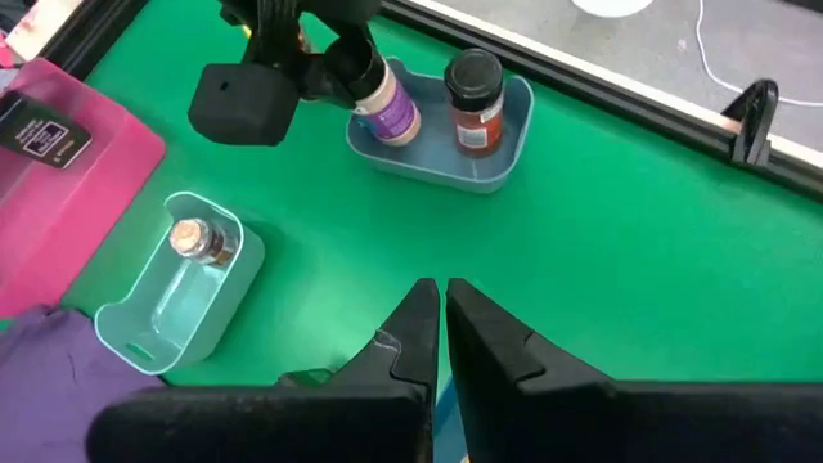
If the robot picked up the pale teal bin located at (161, 328), it would carry it to the black-lidded jar located at (472, 77) by moving it to the right in the frame.
The pink bin located at (64, 205), compared to the black-lidded jar located at (472, 77), appears on the left side in the image.
To reach the pink bin located at (64, 205), the small grey-blue tray located at (430, 153) would have to move horizontally in the image, toward the left.
